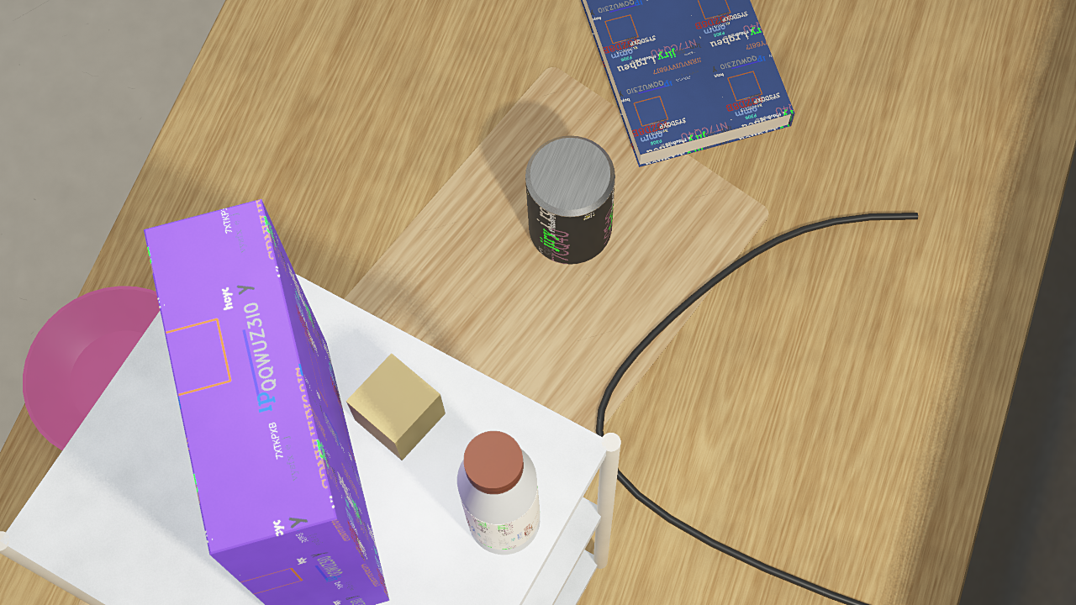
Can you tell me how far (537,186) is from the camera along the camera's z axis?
1227 mm

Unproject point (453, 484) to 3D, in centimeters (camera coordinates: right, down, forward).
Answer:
(-5.0, 10.8, 88.5)

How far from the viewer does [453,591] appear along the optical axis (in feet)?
2.828

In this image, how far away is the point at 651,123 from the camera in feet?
4.398

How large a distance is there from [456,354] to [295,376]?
23.77 inches

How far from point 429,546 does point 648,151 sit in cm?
55.9

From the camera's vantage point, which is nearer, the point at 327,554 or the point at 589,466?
the point at 327,554

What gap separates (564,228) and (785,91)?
0.262 m

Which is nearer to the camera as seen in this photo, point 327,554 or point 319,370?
point 327,554

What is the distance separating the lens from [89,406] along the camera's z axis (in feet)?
4.197

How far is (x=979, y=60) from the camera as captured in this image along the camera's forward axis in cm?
138.7

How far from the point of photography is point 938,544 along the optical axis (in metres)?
1.225

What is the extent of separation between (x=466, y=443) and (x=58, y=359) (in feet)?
1.780

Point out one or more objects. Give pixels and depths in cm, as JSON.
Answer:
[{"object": "bottle", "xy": [499, 493], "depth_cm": 75.8}, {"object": "can", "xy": [570, 199], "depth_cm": 122.2}]

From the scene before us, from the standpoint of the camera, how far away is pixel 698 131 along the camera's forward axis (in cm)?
133.7

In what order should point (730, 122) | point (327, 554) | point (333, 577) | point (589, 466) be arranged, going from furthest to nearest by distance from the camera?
1. point (730, 122)
2. point (589, 466)
3. point (333, 577)
4. point (327, 554)

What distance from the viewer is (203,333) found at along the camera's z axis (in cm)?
69.9

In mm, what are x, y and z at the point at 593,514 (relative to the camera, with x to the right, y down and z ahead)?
(39, 149, 1051)
